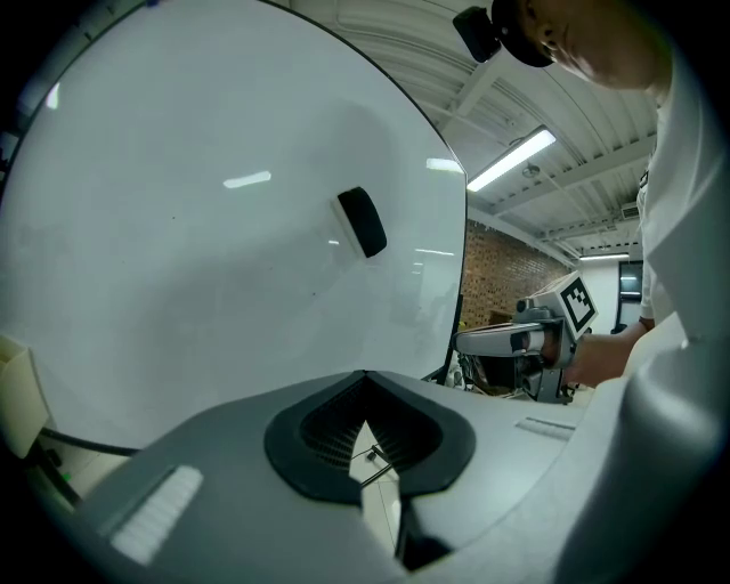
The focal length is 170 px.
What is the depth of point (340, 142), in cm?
24.9
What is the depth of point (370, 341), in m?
0.35
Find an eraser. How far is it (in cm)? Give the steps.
Pixel: (362, 221)
Edges: (345, 190), (377, 253)
Size in pixels = sqrt((377 - 345)^2 + (253 - 190)^2) = 71 px
Real size ≈ 11.7 cm
Depth = focal length * real size / size in pixels = 170 * 11.7 / 71 = 28.0 cm
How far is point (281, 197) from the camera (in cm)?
20.5
